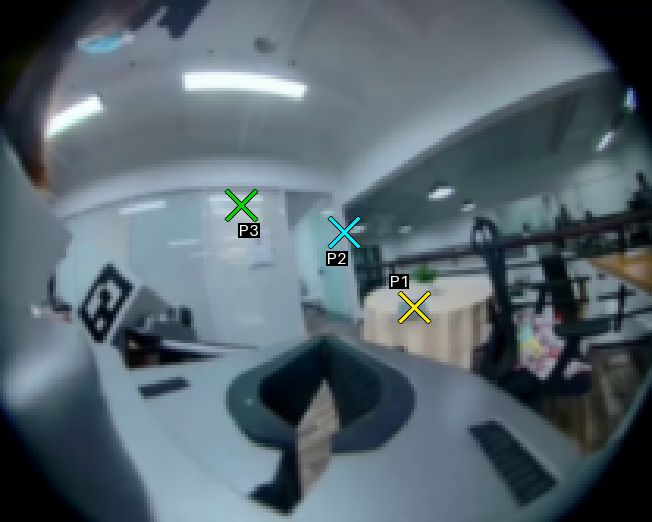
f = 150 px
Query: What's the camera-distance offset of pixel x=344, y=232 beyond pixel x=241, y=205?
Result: 2.5 feet
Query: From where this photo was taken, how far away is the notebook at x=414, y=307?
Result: 2.4 feet
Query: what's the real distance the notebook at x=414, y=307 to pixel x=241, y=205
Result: 7.2 feet
